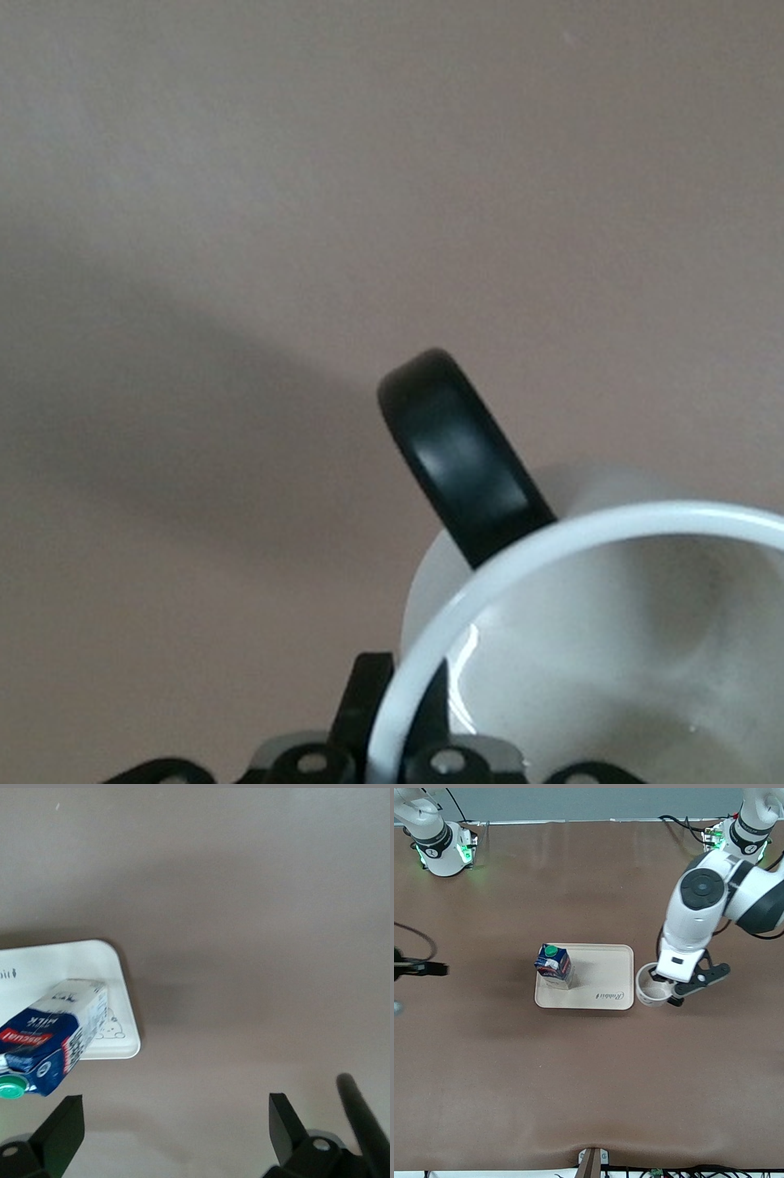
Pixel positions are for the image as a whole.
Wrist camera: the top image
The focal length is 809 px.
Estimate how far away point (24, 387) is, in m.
0.387
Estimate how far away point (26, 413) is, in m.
0.388
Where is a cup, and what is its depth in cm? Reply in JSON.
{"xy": [712, 689], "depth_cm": 20.0}
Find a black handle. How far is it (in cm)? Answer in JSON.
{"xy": [454, 447], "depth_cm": 13.3}
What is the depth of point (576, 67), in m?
0.364
